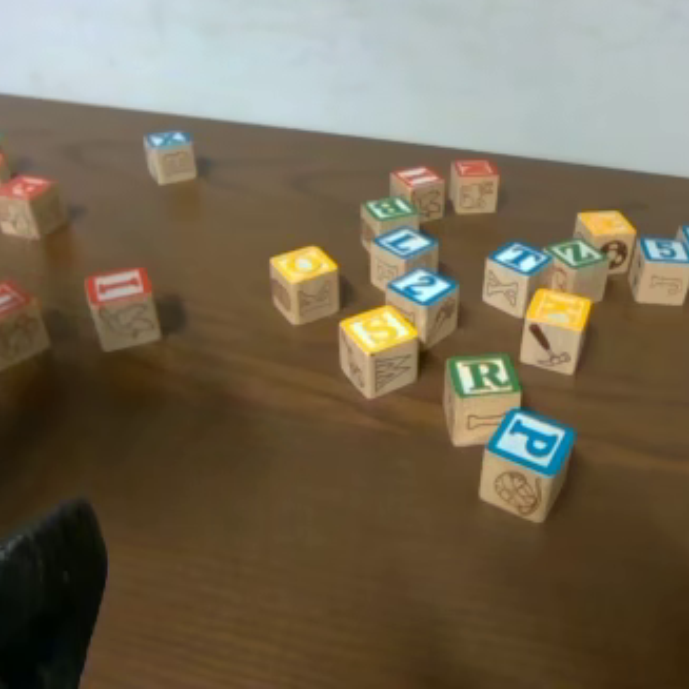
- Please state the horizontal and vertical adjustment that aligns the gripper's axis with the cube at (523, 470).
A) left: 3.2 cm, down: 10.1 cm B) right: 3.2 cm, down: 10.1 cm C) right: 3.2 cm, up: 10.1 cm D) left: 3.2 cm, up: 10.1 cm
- B
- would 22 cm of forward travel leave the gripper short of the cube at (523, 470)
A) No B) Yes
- A
